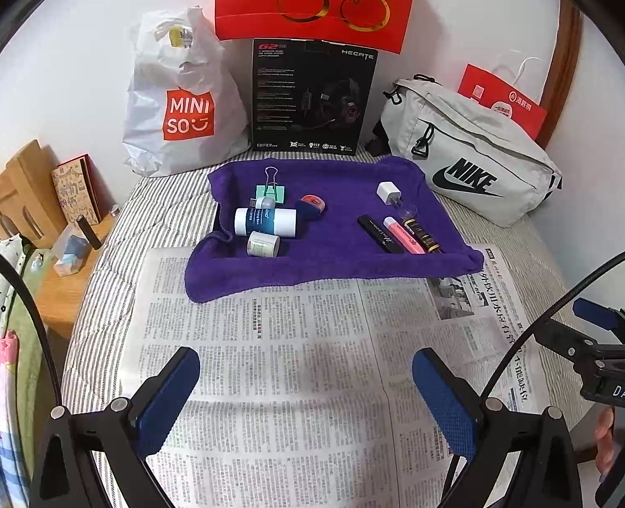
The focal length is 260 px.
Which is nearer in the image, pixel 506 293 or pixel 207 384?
pixel 207 384

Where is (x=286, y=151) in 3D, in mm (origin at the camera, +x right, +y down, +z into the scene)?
(-51, -208, 489)

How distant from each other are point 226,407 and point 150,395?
16.0 cm

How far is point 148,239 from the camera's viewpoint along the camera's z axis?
0.316 m

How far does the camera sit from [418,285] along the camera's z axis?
30.9cm

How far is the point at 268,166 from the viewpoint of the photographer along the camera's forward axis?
0.393 metres

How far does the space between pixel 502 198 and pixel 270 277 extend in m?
0.445

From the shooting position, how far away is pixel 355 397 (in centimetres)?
21.0

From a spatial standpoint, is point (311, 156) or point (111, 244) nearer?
point (111, 244)

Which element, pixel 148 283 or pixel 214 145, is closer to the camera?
pixel 148 283

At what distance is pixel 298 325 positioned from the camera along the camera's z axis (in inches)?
10.19

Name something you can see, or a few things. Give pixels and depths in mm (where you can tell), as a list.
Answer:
- black tube (379,233): 337 mm
- pink highlighter (403,233): 342 mm
- black headset box (312,95): 397 mm
- red paper bag (503,102)
- wooden bedside stand (61,297)
- green binder clip (271,191): 365 mm

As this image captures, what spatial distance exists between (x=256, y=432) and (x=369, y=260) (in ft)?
0.690

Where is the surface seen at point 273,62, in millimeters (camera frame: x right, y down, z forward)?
(-61, -325, 340)

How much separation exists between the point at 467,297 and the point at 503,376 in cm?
12.1

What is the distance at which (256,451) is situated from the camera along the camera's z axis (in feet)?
0.550

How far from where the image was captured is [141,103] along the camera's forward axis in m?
0.297

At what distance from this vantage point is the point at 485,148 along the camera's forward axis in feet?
1.192
